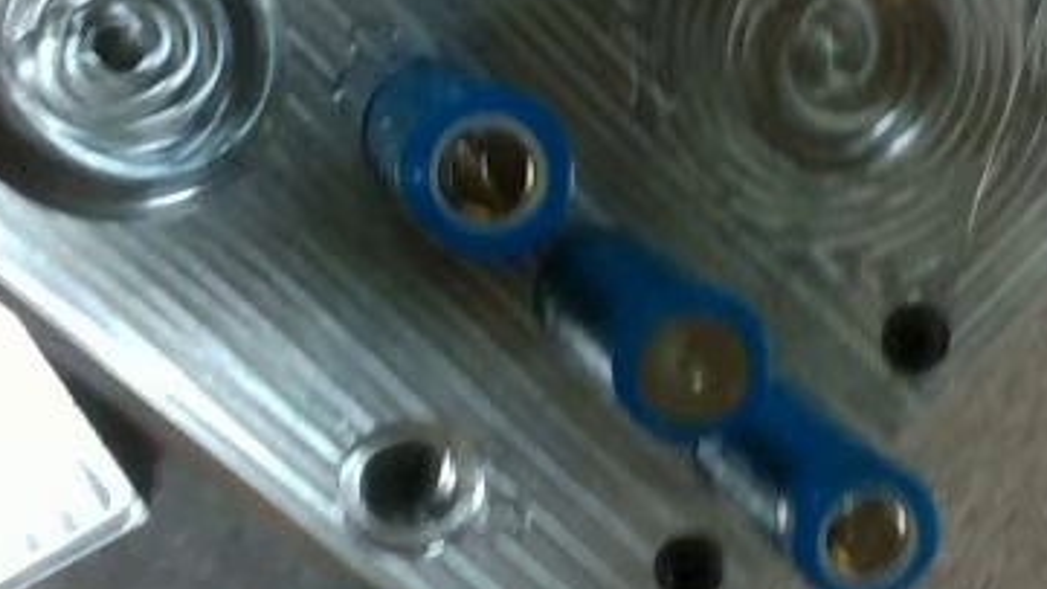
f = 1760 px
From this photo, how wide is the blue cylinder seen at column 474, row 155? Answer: Roughly 19mm.
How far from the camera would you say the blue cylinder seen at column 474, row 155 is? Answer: Roughly 205mm.
